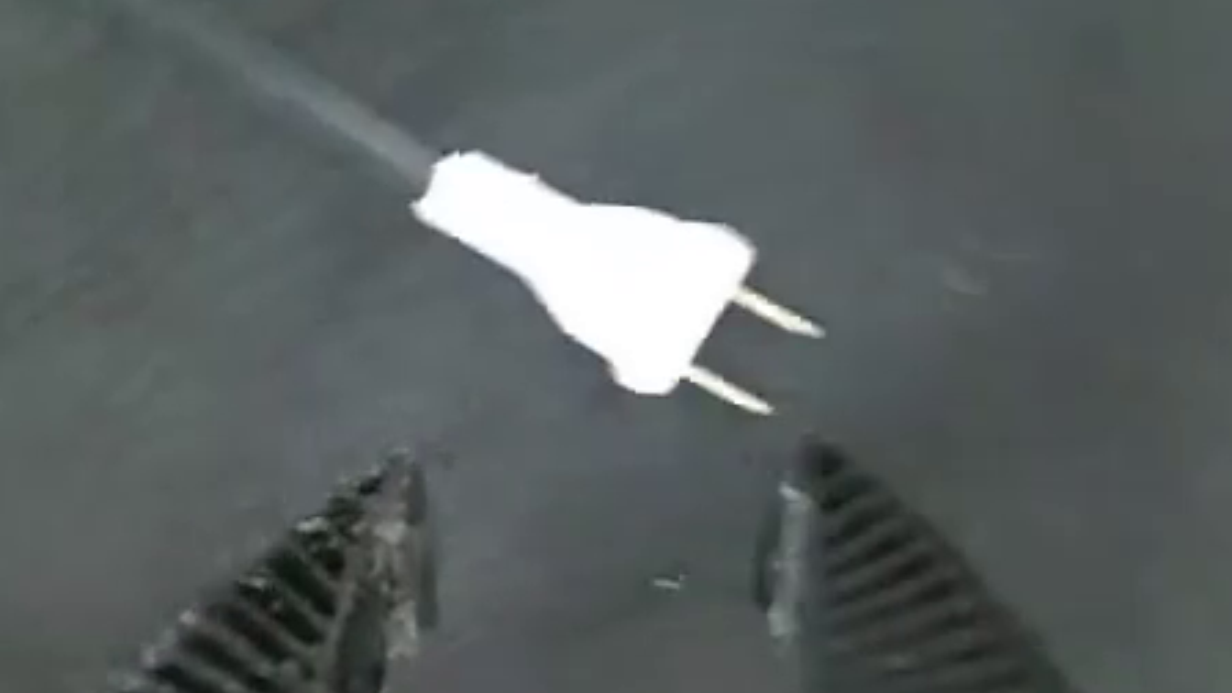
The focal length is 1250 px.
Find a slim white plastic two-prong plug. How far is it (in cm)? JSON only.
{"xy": [636, 281], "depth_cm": 16.2}
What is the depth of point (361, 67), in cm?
15.6
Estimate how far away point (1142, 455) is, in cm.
19.5
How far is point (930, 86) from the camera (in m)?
0.168
